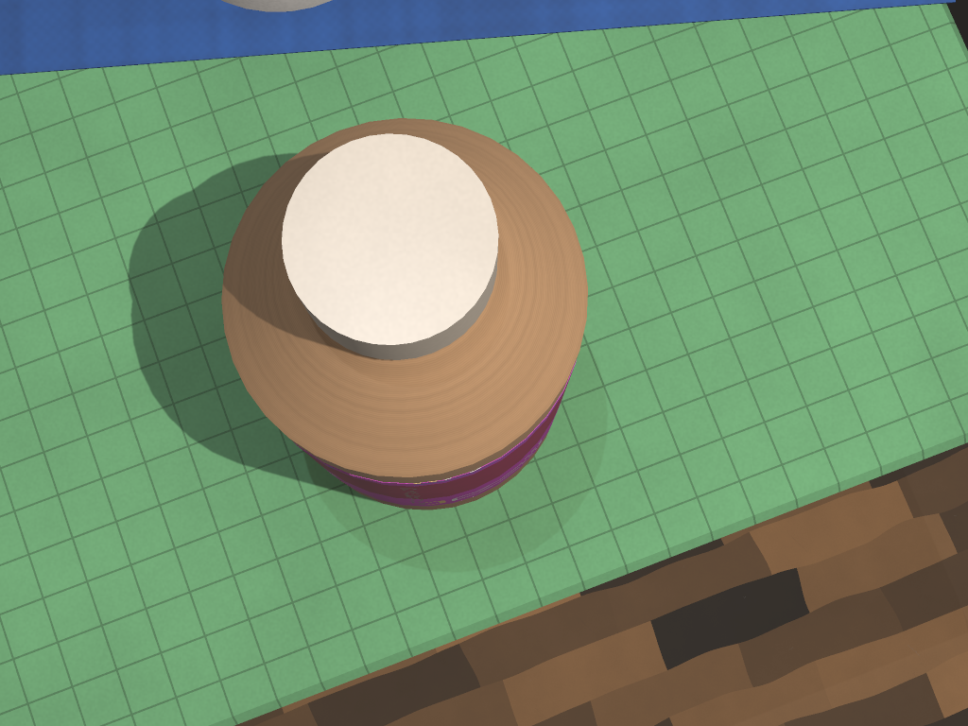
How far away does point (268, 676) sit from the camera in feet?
1.06

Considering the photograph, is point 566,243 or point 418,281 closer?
point 418,281

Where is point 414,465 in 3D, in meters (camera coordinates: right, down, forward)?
(-0.011, 0.016, 0.239)

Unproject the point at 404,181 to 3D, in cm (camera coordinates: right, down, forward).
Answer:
(-1.1, -2.5, 20.9)

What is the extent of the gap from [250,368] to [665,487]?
0.12 m

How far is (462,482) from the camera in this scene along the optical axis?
269 mm

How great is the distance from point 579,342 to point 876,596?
81.0cm

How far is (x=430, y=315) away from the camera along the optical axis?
20.6cm

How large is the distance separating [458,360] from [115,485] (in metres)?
0.13

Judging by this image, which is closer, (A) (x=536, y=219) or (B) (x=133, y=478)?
(A) (x=536, y=219)

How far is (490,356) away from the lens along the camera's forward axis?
228mm

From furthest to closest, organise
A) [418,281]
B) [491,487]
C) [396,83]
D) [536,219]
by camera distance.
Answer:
1. [396,83]
2. [491,487]
3. [536,219]
4. [418,281]

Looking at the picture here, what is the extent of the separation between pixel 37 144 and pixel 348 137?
125 mm

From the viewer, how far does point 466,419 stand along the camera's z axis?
23.4 cm

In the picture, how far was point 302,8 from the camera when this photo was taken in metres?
0.34

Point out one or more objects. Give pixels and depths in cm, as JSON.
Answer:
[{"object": "bottle", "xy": [407, 309], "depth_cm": 20.6}]

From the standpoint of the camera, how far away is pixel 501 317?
0.23 m

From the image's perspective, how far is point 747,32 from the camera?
0.34m
